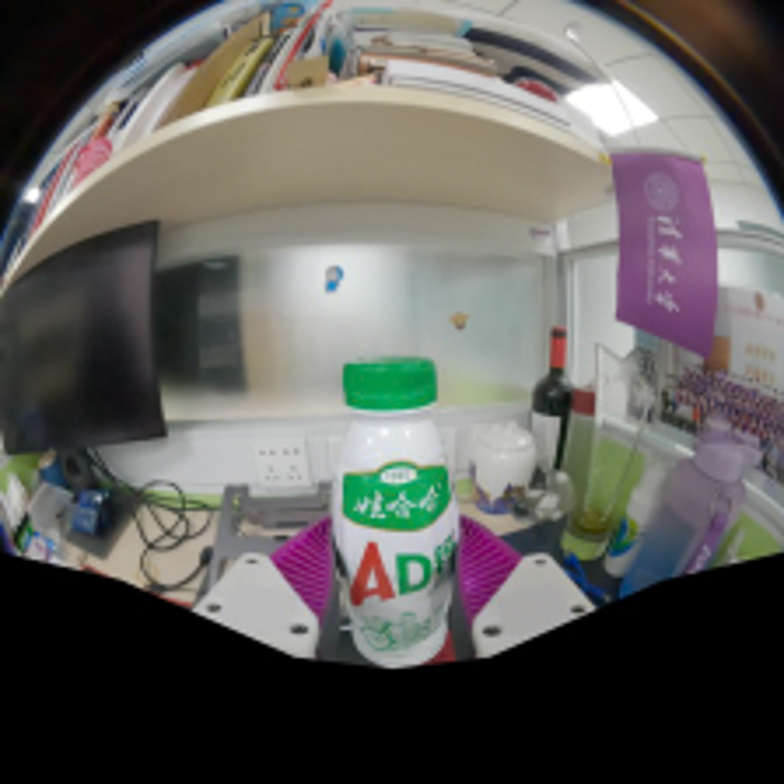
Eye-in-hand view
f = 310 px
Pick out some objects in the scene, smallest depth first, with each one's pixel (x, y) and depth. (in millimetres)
black cable: [176, 533]; 346 mm
white ceramic jar: [502, 463]; 385 mm
dark wine bottle: [551, 404]; 427 mm
white power socket: [281, 460]; 428 mm

